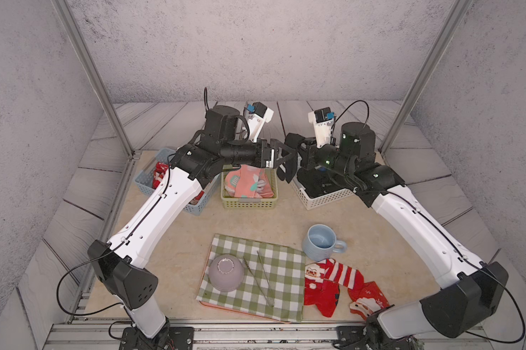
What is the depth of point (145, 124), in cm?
115.8
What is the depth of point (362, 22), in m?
0.86
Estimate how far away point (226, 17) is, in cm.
85.2
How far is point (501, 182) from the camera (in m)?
0.71
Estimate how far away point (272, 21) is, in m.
0.86
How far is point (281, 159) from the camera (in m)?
0.61
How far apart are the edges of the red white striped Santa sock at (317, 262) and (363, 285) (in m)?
0.15
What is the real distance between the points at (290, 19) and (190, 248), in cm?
83.0
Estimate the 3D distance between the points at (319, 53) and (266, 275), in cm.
77.5
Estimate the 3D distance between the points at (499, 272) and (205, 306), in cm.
68.9
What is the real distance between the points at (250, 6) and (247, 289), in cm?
87.8
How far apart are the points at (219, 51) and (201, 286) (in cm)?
78.0
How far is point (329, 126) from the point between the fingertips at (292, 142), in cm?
13.2
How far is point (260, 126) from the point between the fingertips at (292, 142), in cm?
16.9
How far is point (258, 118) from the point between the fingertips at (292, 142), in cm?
17.5
